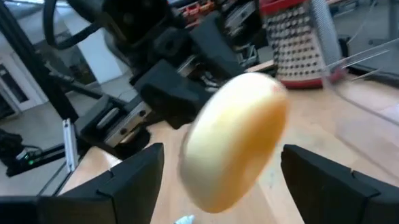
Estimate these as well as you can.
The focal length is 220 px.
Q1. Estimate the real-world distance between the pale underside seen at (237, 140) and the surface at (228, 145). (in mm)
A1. About 4 mm

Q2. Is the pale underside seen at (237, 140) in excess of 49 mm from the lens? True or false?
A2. True

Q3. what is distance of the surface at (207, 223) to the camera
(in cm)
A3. About 28.8 cm

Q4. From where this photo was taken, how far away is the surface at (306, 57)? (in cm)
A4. About 47.2 cm

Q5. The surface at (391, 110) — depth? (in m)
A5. About 0.350 m

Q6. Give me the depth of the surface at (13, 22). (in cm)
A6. About 52.7 cm

